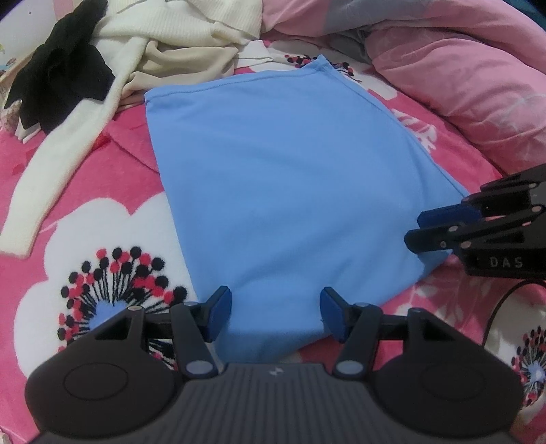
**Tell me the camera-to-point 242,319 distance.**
Point 242,319 sits about 138 millimetres away.

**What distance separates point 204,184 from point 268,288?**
89 millimetres

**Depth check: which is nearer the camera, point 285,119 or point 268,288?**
That would be point 268,288.

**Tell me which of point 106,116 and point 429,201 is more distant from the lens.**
The more distant is point 106,116.

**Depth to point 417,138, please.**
Roughly 241 millimetres from the viewpoint.

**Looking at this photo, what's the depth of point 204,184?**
The depth is 181 millimetres.

